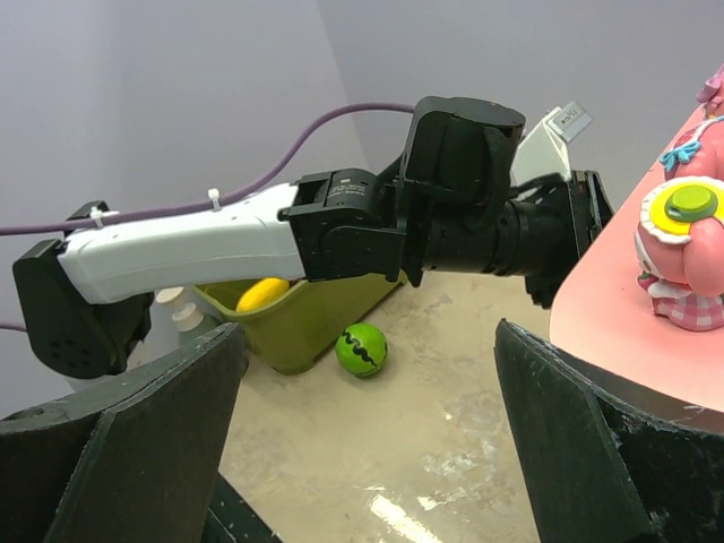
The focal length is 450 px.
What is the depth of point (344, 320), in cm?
78.4
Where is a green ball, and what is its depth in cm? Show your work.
Pixel: (360, 347)
Opposite edges: (343, 331), (380, 368)
Span in the image = sqrt((380 - 343)^2 + (368 - 331)^2) = 52 px
Physical span: about 8.0 cm
Distance = focal length * physical span / span in the image = 450 * 8.0 / 52 = 69.2 cm
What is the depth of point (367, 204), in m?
0.298
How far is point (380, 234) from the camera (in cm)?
29.5
